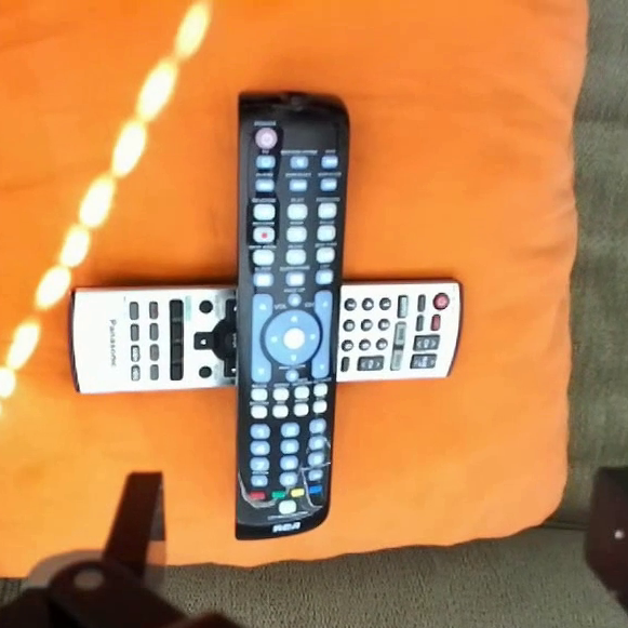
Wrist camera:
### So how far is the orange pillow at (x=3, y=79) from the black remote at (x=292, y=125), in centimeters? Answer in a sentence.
Going straight from the orange pillow at (x=3, y=79) to the black remote at (x=292, y=125) covers 13.8cm.

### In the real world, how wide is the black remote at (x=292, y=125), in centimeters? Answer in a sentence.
The true width of the black remote at (x=292, y=125) is 4.4cm.

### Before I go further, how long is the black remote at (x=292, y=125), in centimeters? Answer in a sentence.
From one end to the other, the black remote at (x=292, y=125) is roughly 20.0cm.

